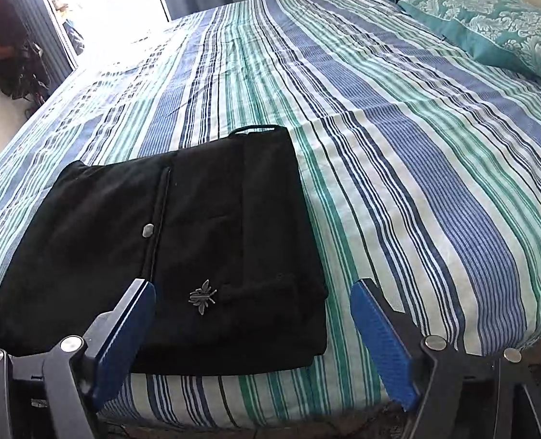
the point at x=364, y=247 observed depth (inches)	8.9
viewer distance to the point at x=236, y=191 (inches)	8.4
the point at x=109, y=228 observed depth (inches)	9.0
